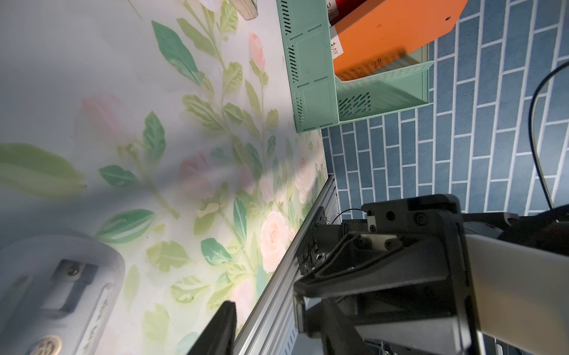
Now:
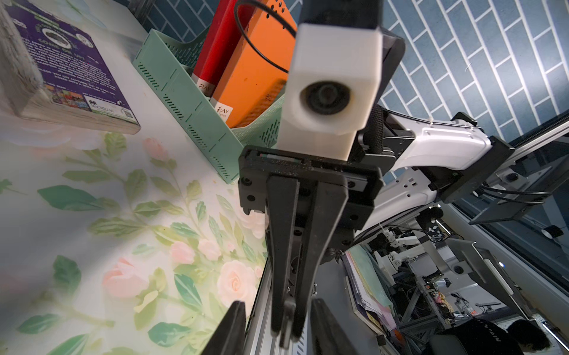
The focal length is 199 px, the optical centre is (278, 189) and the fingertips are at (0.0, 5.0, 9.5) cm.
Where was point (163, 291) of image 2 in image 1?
[222, 208]
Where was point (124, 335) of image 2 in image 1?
[183, 233]
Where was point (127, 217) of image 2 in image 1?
[216, 111]
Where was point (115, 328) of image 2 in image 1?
[178, 221]
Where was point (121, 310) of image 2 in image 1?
[187, 207]
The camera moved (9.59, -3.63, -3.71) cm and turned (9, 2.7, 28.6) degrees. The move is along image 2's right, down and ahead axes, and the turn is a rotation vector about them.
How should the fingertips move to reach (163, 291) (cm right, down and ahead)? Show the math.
Same point in image 1: (222, 208)
Lens distortion: small
With the camera's turn undone = (222, 208) rotated by (-9, -2.7, -28.6) degrees = (235, 268)
Disparity in x = 235 - 163 = 72 px
Pixels from centre = 235 - 278 = -43 px
Depth = (focal length * move right - pixels from centre * move ahead) / disparity = (199 * 9.59 - (-43) * (-3.71)) / 72 = (1908.41 - 159.53) / 72 = 1748.88 / 72 = 24.3 cm
Right of the camera ~ -14.0 cm
Down from the camera ~ 11.5 cm
Offset = (right, down, depth) - fingertips = (-14.0, 11.5, 24.3) - (0.0, 5.0, 9.5) = (-14.0, 6.5, 14.8) cm
Would closing now pinch that exact spot? no
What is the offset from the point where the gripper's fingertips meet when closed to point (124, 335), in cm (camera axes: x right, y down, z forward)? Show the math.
Same point in image 1: (183, 233)
Lens distortion: small
With the camera's turn undone = (183, 233) rotated by (-9, -2.7, -28.6) degrees = (209, 315)
Disparity in x = 209 - 124 = 85 px
Pixels from centre = 209 - 278 = -69 px
Depth = (focal length * move right - pixels from centre * move ahead) / disparity = (199 * 9.59 - (-69) * (-3.71)) / 85 = (1908.41 - 255.99) / 85 = 1652.42 / 85 = 19.4 cm
Right of the camera ~ -15.0 cm
Down from the camera ~ 13.3 cm
Offset = (right, down, depth) - fingertips = (-15.0, 13.3, 19.4) - (0.0, 5.0, 9.5) = (-15.0, 8.3, 9.9) cm
Would closing now pinch that exact spot? no
